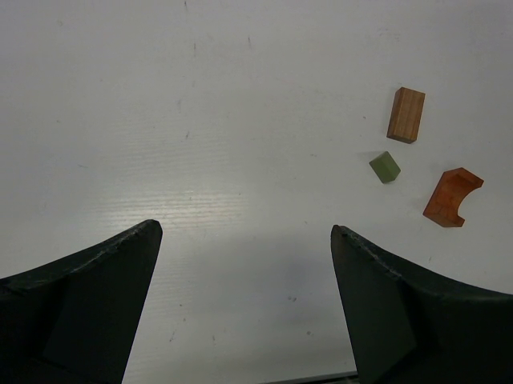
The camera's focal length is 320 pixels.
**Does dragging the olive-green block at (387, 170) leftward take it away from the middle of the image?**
no

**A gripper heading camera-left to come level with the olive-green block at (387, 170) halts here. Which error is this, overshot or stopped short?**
overshot

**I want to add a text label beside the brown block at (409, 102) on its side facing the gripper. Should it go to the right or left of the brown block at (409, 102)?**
left

